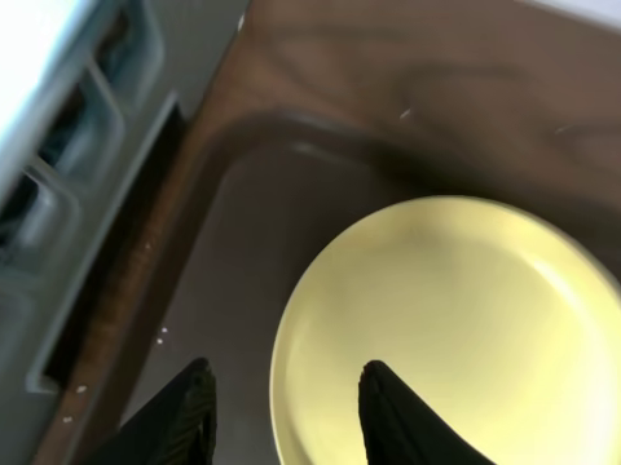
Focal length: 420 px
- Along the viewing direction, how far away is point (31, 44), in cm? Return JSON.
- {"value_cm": 12.1}
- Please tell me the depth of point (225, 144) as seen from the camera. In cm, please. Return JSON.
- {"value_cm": 23.7}
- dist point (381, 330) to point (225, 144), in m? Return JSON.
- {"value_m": 0.132}
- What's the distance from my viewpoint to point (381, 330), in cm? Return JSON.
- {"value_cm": 21.6}
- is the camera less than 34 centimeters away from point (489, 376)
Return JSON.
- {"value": true}
